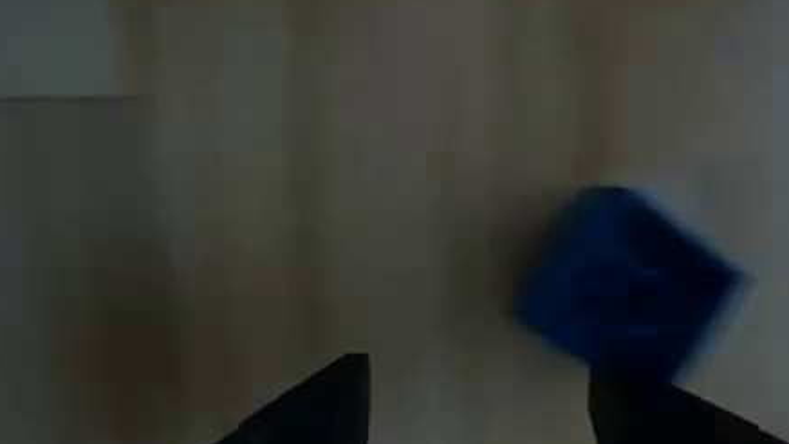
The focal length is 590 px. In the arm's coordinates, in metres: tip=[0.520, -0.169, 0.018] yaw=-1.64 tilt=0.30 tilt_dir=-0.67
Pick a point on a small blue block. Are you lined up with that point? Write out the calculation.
Small blue block: pixel (629, 287)
Spot straight below the gripper: (461, 352)
Error right in the image ≈ 0.027 m
Error up in the image ≈ 0.016 m
Image right, in the arm's axes = (cos(yaw), sin(yaw)) = (cos(-1.64), sin(-1.64)) = (-0.069, -0.998)
Image up, in the arm's axes = (-sin(yaw), cos(yaw)) = (0.998, -0.069)
Move = error right × image right + error up × image up = 0.027 × (-0.069, -0.998) + 0.016 × (0.998, -0.069) = (0.014, -0.028) m
New position = tip + move = (0.520, -0.169) + (0.014, -0.028) = (0.534, -0.197) m
Length of the move = √(0.014² + (-0.028)²) = 0.031 m
Lined up (within 0.02 m)? 0.031 ≥ 0.02, so no
